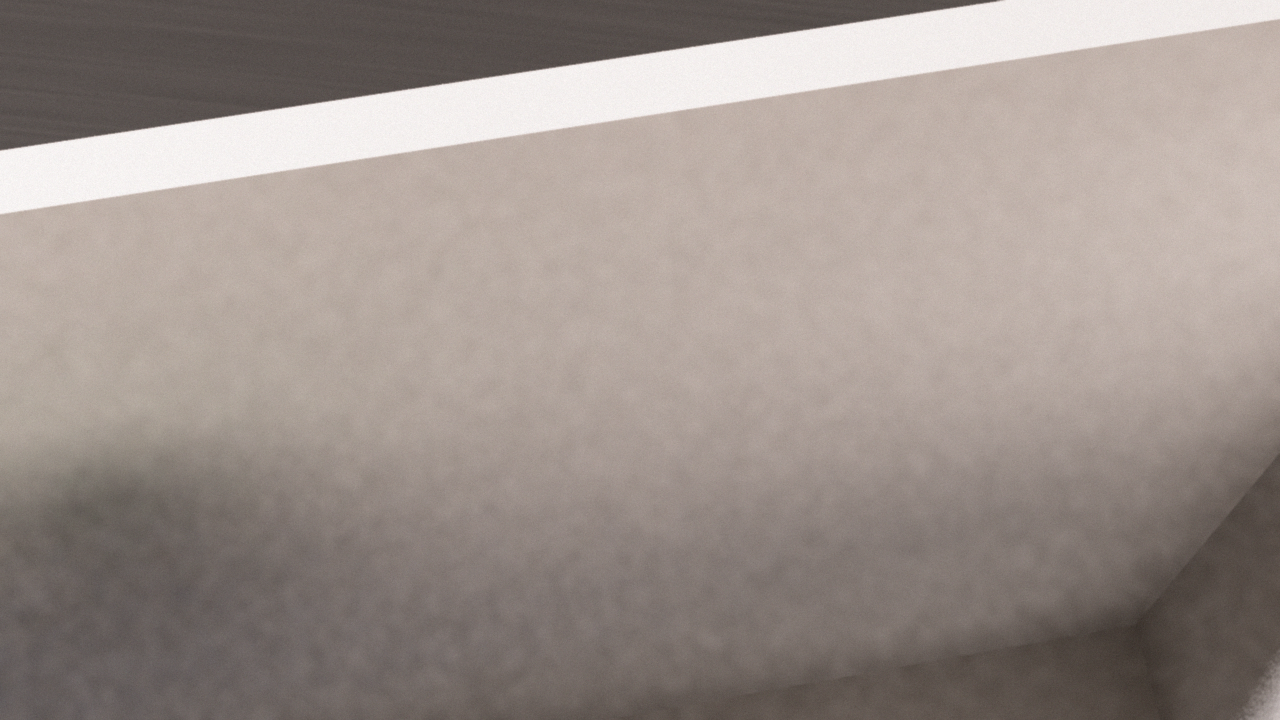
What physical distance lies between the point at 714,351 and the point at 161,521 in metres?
0.062

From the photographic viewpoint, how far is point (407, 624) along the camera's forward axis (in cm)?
50.7

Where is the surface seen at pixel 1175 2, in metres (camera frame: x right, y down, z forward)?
(0.047, -0.031, 0.378)

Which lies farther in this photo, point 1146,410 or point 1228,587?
point 1228,587

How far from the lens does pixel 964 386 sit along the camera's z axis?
1.523 ft

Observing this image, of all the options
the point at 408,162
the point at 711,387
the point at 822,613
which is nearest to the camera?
the point at 408,162

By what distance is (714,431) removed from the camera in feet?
1.509

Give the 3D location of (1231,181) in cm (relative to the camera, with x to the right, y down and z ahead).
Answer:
(5.7, -1.7, 41.8)

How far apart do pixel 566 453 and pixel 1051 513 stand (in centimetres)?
8.9

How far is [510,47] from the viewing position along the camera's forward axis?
0.609 metres

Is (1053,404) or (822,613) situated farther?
(822,613)

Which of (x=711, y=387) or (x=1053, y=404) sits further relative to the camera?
(x=1053, y=404)

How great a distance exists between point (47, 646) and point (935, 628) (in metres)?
0.134

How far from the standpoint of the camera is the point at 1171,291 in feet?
1.469

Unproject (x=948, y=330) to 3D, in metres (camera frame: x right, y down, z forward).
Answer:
(0.032, -0.003, 0.444)

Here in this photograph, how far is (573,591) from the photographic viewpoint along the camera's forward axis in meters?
0.509

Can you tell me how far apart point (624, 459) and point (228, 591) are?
49mm

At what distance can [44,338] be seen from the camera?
15.28 inches

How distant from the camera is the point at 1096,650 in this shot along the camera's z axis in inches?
23.10

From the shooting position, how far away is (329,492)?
0.451 meters

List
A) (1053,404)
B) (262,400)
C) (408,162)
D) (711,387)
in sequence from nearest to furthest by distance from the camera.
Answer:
(408,162)
(262,400)
(711,387)
(1053,404)

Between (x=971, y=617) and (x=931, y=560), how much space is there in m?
0.035
